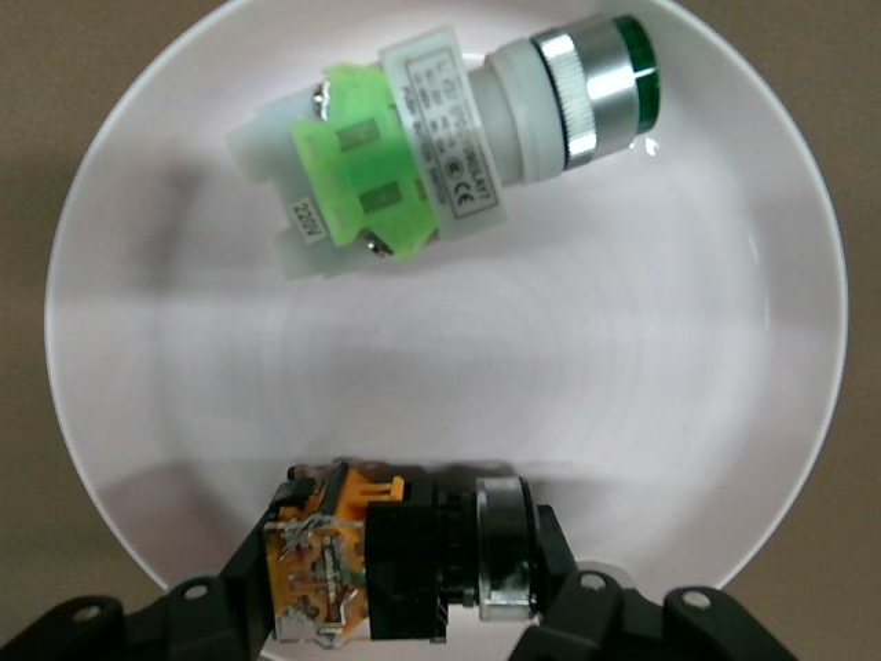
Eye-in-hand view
- To end up at the green-and-grey component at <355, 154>, should the white plate at <631, 344> be nudged left or right?
- left
- From what you can see, is the green-and-grey component narrow enough to fit between fingers opened to 0.0079 meters? Reply YES or NO.
- NO
- Picture-wise, does getting the white plate at <631, 344> to the green-and-grey component require moving it down or up?
- up
